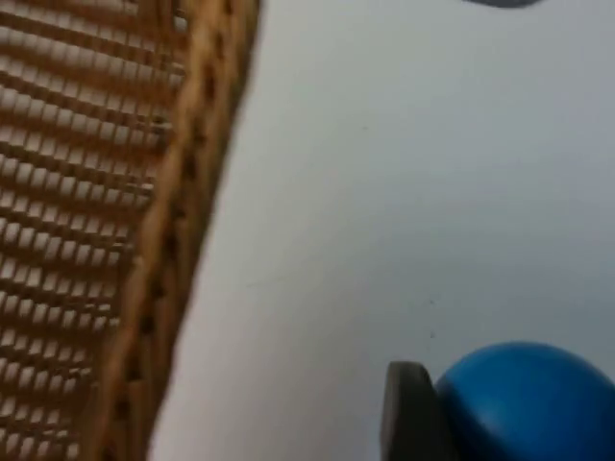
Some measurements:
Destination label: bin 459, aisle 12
[request] What is the true 3D distance from the point at (481, 14) to the table at (403, 173) in centimetres? Return JSON.
[reply] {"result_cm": 13.5}
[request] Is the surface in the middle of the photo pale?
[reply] Yes, the surface in the middle is pale.
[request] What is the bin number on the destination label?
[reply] Bin 459
[request] Less than 90 centimeters between the lens and the point at (481, 14)? Return JSON.
[reply] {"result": true}
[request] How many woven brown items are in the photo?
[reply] There is one woven brown item.
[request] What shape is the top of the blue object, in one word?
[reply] Rounded
